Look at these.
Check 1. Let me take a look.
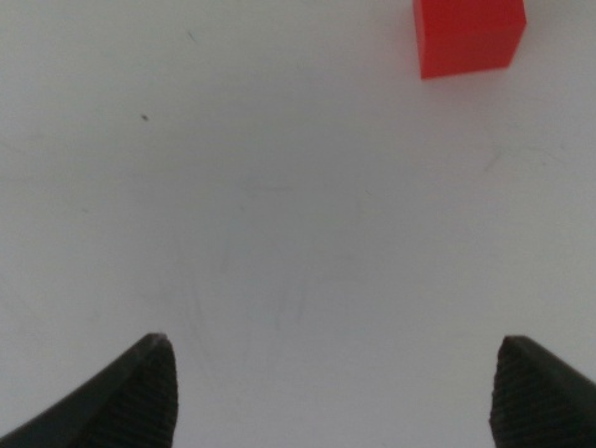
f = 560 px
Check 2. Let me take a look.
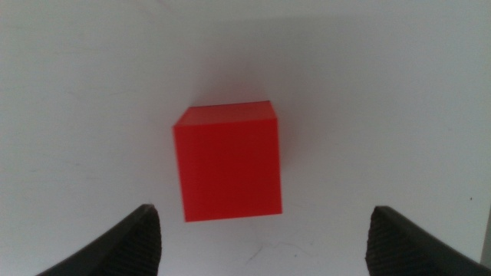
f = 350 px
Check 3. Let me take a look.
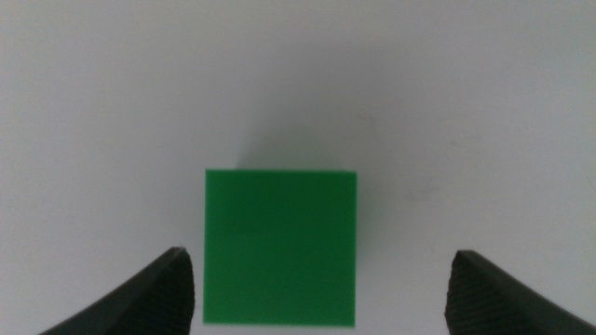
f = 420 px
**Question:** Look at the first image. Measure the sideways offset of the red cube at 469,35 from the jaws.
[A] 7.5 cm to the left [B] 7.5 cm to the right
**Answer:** B

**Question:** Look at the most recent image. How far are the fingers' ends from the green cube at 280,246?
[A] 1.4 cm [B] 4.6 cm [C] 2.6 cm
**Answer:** C

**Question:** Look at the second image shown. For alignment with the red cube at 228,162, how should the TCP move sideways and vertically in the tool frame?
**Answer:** 1.5 cm to the left / 0.4 cm up

